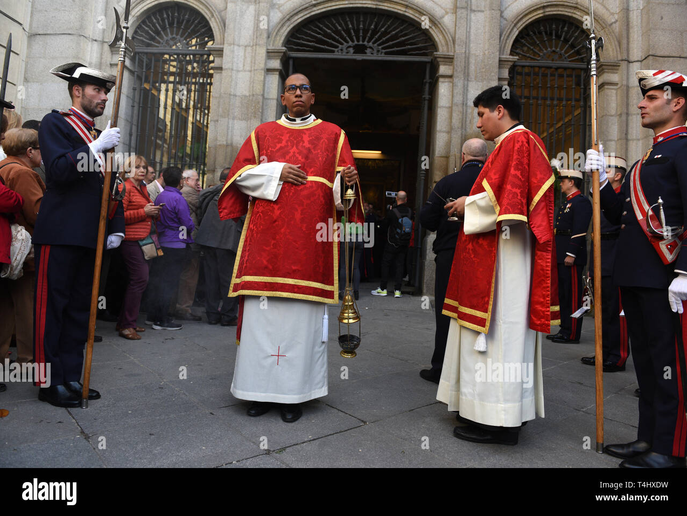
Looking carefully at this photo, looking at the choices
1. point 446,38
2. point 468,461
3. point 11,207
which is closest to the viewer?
point 468,461

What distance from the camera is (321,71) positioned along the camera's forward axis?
1272cm

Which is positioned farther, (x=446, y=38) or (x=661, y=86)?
(x=446, y=38)

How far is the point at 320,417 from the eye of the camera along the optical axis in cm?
316

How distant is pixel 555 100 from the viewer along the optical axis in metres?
9.24

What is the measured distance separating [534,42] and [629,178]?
7.68 m

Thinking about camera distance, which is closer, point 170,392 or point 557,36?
point 170,392

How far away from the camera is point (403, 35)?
9551 millimetres

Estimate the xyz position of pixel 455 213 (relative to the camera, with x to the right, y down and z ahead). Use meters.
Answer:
(0.72, -0.28, 3.16)

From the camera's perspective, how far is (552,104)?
9.21 meters

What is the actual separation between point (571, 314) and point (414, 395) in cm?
308

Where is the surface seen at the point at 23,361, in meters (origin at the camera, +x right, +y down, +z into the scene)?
(-2.51, 0.81, 3.89)

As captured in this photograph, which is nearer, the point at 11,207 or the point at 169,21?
the point at 11,207

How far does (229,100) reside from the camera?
9.01 m

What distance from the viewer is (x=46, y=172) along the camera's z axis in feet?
10.4

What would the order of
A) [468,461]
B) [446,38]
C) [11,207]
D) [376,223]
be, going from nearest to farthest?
[468,461] < [11,207] < [446,38] < [376,223]

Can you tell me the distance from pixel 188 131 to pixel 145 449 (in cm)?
867

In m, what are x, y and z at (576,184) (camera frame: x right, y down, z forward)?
(3.18, -1.00, 6.73)

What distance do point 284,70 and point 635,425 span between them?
8378 millimetres

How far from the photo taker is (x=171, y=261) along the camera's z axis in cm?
605

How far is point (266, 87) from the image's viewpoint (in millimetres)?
9138

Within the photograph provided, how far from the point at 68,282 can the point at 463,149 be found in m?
3.22

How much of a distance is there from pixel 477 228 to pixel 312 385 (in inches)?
57.3
